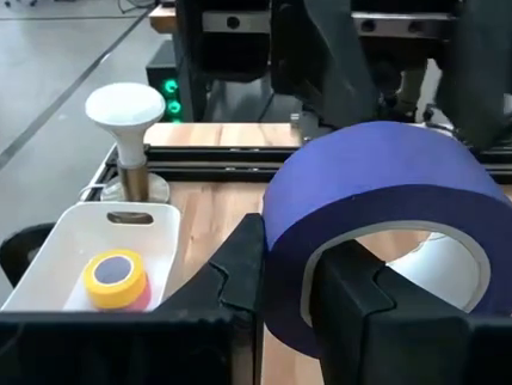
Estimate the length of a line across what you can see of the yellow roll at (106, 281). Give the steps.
Actual size ≈ 6.0 cm
Endpoints: (86, 287), (145, 272)
Size in the image = sqrt((145 - 86)^2 + (287 - 272)^2) = 61 px
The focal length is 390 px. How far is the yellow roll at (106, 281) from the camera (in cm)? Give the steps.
Depth = focal length * actual size / size in the image = 390 * 6.0 / 61 = 38.4 cm
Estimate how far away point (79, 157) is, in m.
2.37
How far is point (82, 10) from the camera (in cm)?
501.7
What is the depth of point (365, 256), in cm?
7.9
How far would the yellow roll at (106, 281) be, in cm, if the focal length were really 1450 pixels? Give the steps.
Depth = focal length * actual size / size in the image = 1450 * 6.0 / 61 = 142.6 cm
